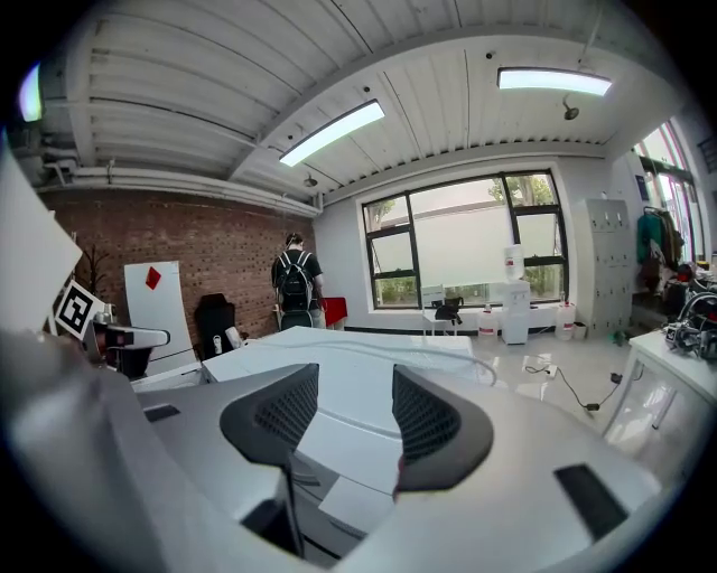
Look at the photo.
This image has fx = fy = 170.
<question>How far does the camera sit from the spot at (472, 225)? Give it in m.</question>
<answer>2.40</answer>
<question>How far does the camera sit from the spot at (393, 237)? Give it in m.</question>
<answer>3.12</answer>
<question>How far does the camera sit from the spot at (456, 246)? Give it in m.</question>
<answer>2.58</answer>
